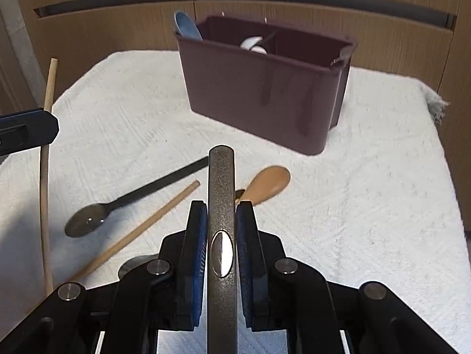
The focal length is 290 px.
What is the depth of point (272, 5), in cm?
42.5
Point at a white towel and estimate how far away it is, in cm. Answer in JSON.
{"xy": [388, 192], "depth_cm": 24.6}
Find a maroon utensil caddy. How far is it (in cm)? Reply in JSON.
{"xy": [270, 87], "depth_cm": 27.3}
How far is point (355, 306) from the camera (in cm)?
6.4
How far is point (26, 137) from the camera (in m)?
0.13
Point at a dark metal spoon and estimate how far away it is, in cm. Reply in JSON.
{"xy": [221, 192], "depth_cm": 12.0}
